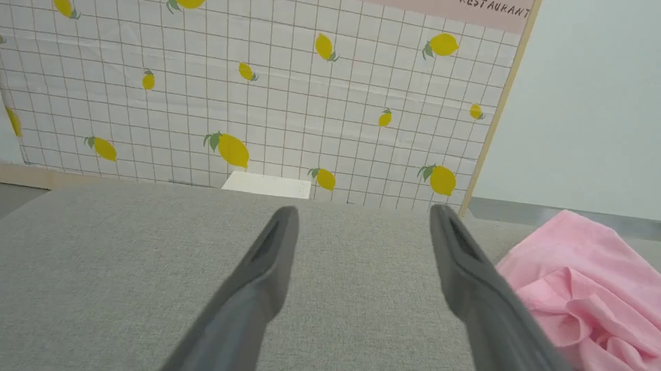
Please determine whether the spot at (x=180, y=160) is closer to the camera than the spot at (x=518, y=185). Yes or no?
yes
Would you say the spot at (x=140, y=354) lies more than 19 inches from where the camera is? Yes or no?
no
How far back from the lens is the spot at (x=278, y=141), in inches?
37.0 inches
